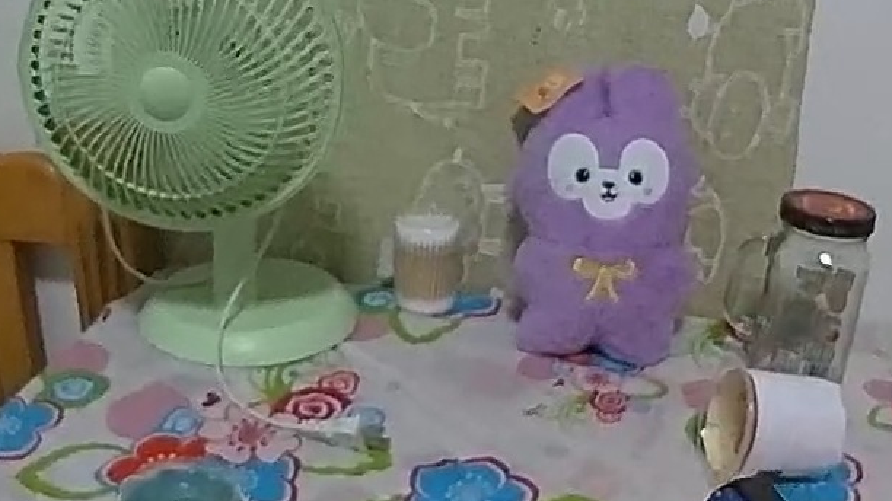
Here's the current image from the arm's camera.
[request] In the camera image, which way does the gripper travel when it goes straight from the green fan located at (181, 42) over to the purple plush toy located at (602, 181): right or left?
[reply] Right.
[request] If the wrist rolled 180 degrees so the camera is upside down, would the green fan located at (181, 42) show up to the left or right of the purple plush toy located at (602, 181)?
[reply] Right.
